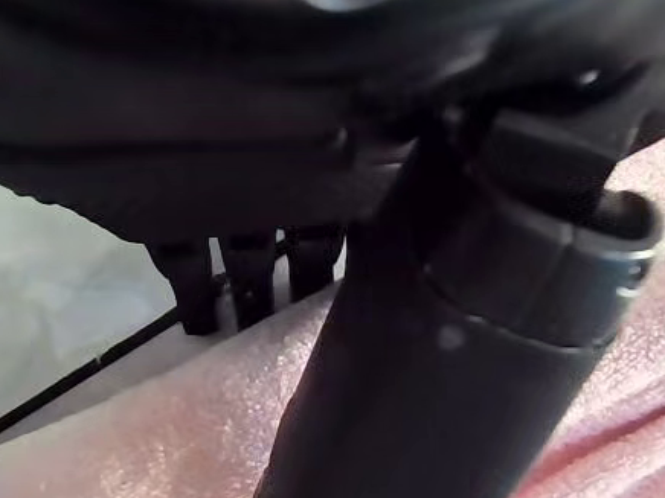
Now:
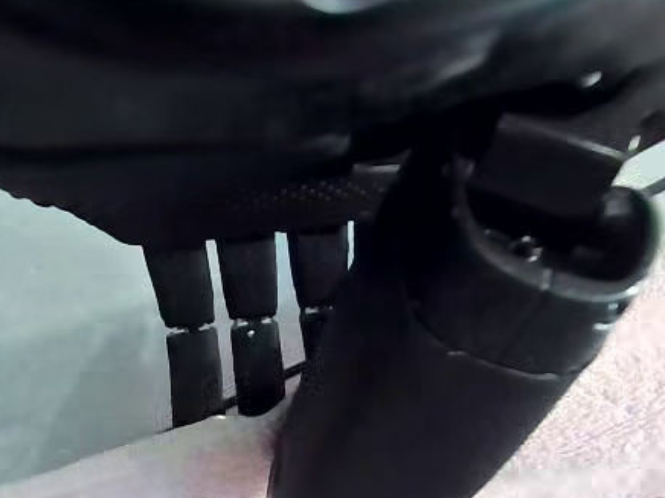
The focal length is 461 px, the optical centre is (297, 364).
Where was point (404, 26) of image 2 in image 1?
on the gripper
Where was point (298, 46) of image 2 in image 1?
on the gripper
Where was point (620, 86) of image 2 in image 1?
on the gripper
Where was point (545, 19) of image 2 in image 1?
on the gripper
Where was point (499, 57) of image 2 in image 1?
on the gripper
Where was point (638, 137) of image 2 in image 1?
on the gripper
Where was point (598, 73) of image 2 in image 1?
on the gripper
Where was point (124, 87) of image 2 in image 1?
on the gripper
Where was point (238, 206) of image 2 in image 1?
on the gripper
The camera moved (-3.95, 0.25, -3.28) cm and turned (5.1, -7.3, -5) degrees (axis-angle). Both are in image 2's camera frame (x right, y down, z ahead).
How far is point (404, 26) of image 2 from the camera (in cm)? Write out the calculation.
Same point in image 1: it moves with the camera, so can't triangulate
Depth ≈ 4.3 cm
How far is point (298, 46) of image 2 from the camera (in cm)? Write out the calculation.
Same point in image 1: it moves with the camera, so can't triangulate
Depth ≈ 4.5 cm
